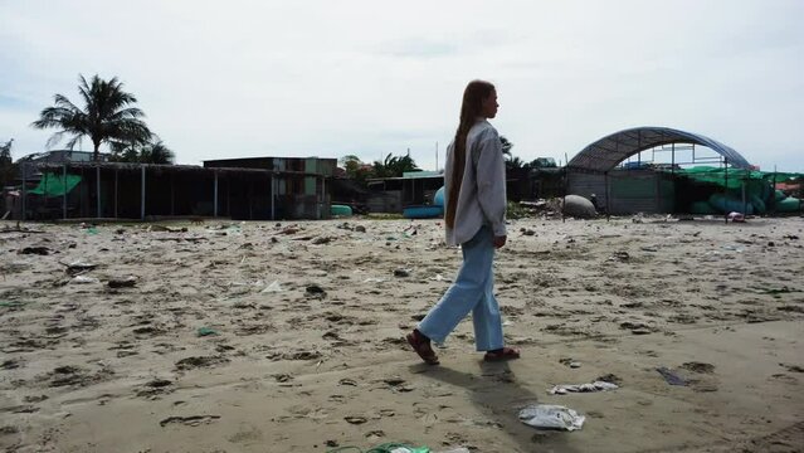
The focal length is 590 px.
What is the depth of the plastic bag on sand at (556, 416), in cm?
240.6
